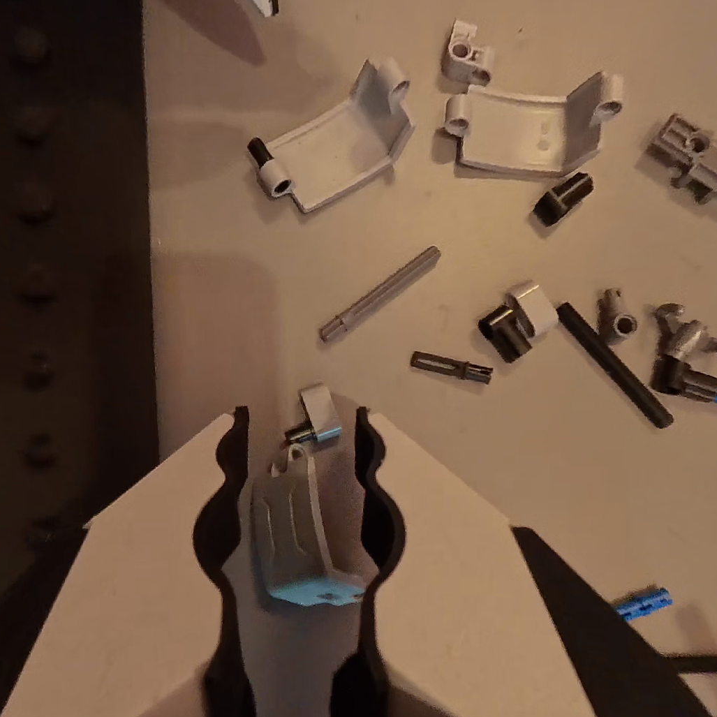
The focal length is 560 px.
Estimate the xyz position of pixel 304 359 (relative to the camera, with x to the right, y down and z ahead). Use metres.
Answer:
(-0.017, 0.002, 0.171)

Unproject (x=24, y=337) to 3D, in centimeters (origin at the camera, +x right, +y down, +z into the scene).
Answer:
(-8.7, -0.5, 14.3)

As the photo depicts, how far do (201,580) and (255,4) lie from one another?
0.147 metres

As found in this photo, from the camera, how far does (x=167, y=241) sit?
177 mm

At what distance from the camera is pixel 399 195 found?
0.188 metres

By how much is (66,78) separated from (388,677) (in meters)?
0.173

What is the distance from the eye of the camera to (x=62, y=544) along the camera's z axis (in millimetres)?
81

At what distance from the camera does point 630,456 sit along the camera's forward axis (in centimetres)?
17.4

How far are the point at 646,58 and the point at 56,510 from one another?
223mm

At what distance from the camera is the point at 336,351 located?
17.3cm

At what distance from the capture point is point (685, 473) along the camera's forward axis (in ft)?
0.571

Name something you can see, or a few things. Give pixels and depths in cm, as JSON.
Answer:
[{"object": "gray table", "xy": [575, 488], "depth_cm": 17.0}]

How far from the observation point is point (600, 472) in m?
0.172

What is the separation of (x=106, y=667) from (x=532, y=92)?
0.201m

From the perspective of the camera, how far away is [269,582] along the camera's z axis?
0.143 m
